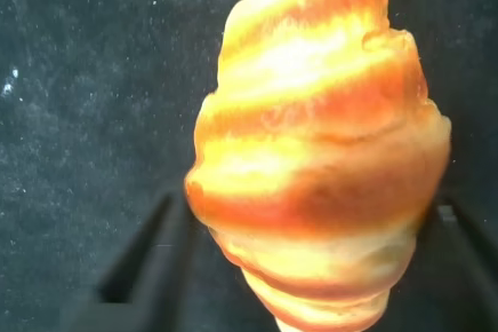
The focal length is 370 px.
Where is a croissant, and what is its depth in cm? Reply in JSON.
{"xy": [312, 167], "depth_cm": 8.6}
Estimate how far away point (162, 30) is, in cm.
11.2
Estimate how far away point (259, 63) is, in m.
0.090
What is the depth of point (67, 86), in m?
0.120
